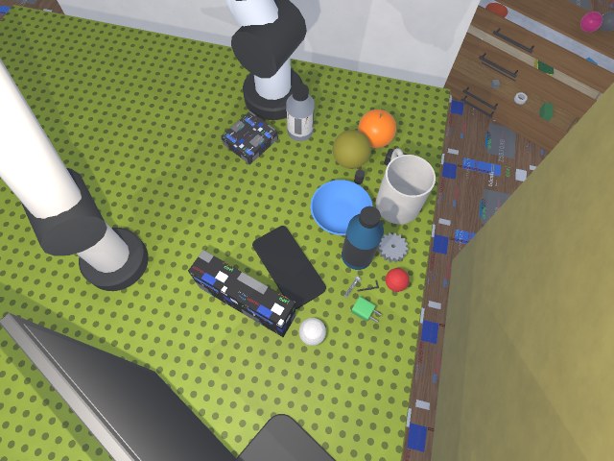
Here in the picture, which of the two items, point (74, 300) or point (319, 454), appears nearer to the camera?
point (319, 454)

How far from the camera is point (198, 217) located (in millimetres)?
788

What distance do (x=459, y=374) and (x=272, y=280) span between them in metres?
0.87

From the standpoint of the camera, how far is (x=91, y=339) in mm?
693

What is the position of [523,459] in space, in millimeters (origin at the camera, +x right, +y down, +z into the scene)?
(425, 450, 846)

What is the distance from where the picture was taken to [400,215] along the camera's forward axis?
758 mm

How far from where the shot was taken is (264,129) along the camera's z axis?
840mm

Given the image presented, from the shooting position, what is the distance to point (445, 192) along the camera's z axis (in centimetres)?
183.4

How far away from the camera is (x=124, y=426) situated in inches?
11.17

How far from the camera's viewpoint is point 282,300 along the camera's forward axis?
24.94 inches

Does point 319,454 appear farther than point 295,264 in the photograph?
No

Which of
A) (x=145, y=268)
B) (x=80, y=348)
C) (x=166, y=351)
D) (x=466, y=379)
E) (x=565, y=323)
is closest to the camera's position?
(x=80, y=348)

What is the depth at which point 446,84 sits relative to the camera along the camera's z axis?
2012 mm

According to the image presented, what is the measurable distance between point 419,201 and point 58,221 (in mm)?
529

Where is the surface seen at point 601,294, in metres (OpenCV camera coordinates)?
(0.493, 0.107, 0.721)

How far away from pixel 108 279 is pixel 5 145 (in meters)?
0.33

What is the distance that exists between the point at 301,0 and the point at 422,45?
299 mm
